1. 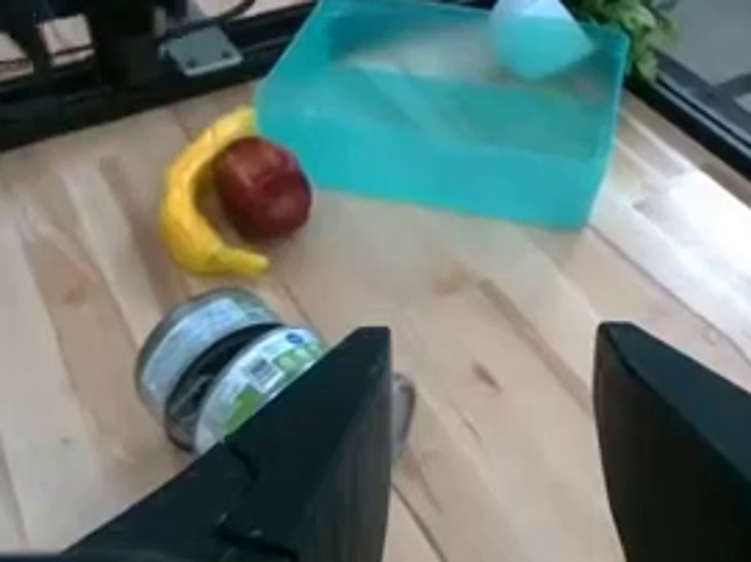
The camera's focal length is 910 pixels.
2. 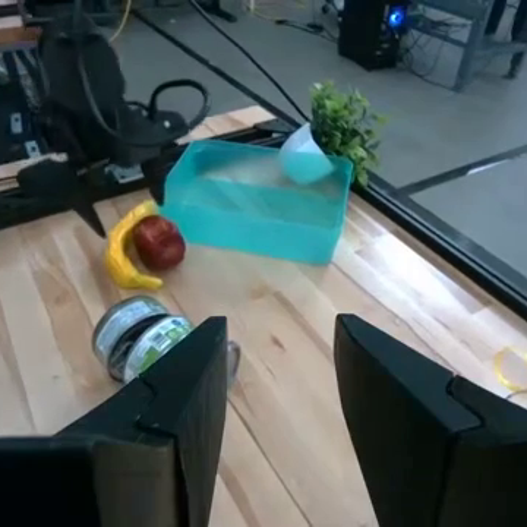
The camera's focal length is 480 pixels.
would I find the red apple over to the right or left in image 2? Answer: Left.
